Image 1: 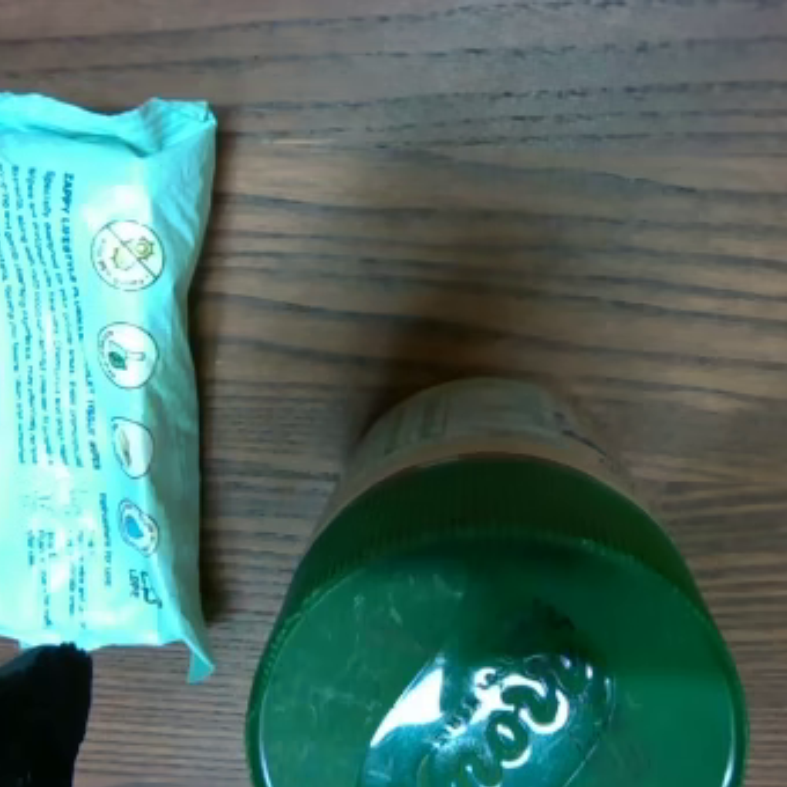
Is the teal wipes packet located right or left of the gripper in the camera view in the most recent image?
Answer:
left
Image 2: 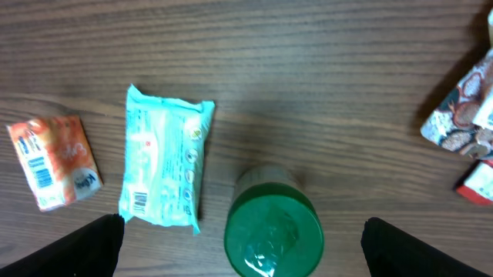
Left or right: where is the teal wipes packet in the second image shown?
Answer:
left
